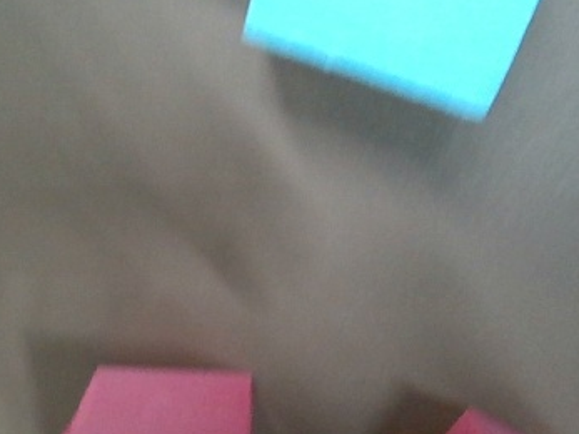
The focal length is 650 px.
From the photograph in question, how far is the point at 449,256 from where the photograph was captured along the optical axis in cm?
22.1

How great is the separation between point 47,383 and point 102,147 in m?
0.097

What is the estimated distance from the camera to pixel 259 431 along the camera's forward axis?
24.4cm

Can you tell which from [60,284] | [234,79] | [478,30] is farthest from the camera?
[60,284]

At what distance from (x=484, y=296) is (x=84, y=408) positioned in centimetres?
14.0

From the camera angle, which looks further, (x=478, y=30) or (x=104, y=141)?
(x=104, y=141)

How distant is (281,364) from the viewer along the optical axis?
0.235 meters

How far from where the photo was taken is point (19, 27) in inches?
7.90

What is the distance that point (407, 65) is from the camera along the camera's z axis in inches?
5.68

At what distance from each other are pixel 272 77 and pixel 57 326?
0.120m

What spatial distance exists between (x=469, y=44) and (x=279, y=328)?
0.124 metres

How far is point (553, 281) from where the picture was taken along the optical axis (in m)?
0.223

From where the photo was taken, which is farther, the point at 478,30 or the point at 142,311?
the point at 142,311

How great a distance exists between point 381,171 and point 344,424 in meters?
0.098

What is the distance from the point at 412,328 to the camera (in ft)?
0.752

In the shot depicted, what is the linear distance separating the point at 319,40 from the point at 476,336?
13.1 cm

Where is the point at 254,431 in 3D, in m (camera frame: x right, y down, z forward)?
(-0.014, 0.083, 0.244)

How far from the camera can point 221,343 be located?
0.764 ft

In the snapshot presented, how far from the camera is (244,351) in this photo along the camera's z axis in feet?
0.766

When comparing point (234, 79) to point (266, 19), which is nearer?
point (266, 19)

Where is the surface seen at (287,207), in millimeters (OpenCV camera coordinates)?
(-1, -3, 217)

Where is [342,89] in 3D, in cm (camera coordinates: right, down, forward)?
(1.6, -3.9, 20.5)

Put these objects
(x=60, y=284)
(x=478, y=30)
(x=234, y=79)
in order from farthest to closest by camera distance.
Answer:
(x=60, y=284), (x=234, y=79), (x=478, y=30)
